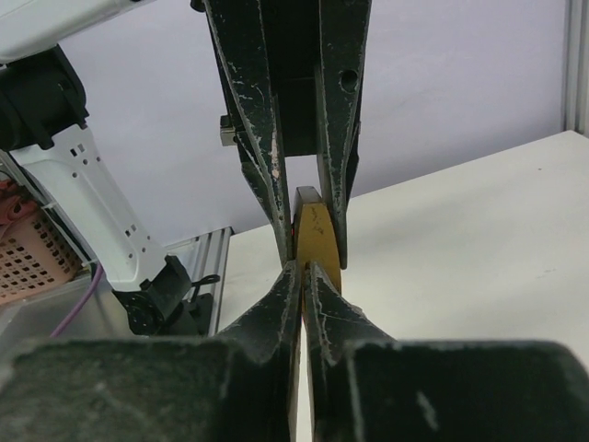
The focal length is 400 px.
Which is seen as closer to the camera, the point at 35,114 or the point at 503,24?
the point at 35,114

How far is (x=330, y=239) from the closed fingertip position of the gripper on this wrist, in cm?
1.9

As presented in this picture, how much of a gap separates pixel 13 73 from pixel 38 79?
2.0 centimetres

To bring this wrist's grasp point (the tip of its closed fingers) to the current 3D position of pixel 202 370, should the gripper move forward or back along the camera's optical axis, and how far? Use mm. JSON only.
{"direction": "back", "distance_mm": 116}

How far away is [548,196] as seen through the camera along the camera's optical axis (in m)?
0.608

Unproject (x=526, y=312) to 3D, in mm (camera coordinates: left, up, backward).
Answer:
(-271, -107, -453)

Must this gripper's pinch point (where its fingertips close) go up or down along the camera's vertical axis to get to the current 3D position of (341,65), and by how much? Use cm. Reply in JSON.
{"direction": "up", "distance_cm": 8.2}

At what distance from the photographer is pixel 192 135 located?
2.468ft

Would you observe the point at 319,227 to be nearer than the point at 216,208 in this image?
Yes

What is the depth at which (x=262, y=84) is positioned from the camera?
0.541ft

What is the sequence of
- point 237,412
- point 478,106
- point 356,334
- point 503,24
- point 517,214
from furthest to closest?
point 478,106 > point 503,24 > point 517,214 > point 356,334 > point 237,412

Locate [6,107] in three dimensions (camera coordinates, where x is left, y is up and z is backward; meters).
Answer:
(0.252, 0.100, -0.354)

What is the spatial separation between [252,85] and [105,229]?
348 millimetres

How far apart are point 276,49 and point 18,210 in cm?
78.9

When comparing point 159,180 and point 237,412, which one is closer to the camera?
point 237,412

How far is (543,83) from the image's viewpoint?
0.740 meters

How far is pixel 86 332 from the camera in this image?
0.703m

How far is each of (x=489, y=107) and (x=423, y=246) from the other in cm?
35.0

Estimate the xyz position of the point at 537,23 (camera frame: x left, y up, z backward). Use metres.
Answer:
(-0.428, 0.349, -0.684)

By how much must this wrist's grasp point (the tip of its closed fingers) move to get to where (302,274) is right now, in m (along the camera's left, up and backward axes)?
(0.000, -0.004, -0.005)

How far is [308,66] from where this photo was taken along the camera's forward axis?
0.170 metres

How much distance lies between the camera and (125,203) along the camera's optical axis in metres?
0.472

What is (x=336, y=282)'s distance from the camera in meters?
0.159

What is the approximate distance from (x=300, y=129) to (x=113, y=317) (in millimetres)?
661

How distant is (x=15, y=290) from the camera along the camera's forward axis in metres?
0.857

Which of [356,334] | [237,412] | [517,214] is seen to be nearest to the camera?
[237,412]

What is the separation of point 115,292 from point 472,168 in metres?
0.639
